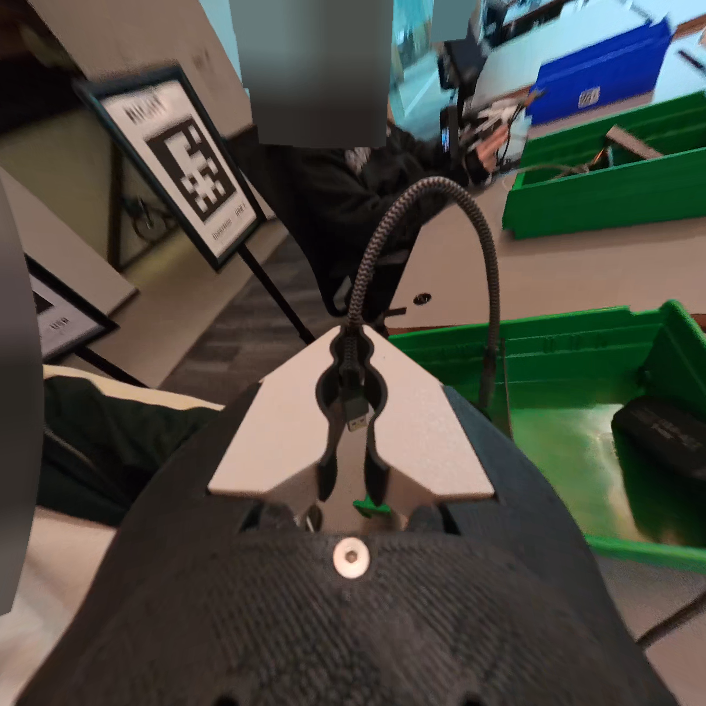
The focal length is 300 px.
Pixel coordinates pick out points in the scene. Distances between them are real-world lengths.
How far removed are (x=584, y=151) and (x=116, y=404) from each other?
87.7cm

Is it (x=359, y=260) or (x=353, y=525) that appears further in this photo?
(x=359, y=260)

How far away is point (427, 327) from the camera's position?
51.5 centimetres

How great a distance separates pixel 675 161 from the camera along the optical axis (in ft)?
1.285

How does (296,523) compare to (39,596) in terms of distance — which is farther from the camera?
(39,596)

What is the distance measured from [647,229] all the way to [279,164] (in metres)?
0.788

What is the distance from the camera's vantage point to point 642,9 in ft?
3.779

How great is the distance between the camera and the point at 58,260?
3.626 meters

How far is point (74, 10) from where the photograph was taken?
289.2cm

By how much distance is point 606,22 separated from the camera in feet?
4.058

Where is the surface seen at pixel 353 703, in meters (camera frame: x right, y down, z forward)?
(0.000, 0.043, 0.037)

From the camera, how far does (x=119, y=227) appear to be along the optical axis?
14.870ft

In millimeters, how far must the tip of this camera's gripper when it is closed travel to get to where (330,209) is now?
723

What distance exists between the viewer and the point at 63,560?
26.9cm

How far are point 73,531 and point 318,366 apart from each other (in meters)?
0.350

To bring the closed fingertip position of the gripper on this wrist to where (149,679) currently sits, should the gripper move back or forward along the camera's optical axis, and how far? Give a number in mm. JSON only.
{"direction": "back", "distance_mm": 115}

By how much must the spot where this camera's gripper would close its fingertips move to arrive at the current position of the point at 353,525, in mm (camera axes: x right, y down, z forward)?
(1, 220, 201)

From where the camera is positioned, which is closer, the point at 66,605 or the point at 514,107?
the point at 66,605

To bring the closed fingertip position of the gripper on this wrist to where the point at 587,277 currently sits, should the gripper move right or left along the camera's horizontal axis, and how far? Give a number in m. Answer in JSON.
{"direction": "right", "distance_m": 0.353}

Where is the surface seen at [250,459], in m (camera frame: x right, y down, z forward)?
(-0.024, 0.025, 0.071)

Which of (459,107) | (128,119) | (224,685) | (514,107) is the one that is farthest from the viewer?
(459,107)

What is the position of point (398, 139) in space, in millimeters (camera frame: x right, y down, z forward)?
(149, -703, 978)

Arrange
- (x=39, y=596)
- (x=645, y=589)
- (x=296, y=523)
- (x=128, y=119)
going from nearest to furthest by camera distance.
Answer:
1. (x=296, y=523)
2. (x=645, y=589)
3. (x=39, y=596)
4. (x=128, y=119)

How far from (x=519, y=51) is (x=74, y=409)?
2333 mm

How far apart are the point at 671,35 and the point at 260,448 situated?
120.7 centimetres

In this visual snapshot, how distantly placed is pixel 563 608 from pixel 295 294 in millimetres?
2467

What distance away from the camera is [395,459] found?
7.1 centimetres
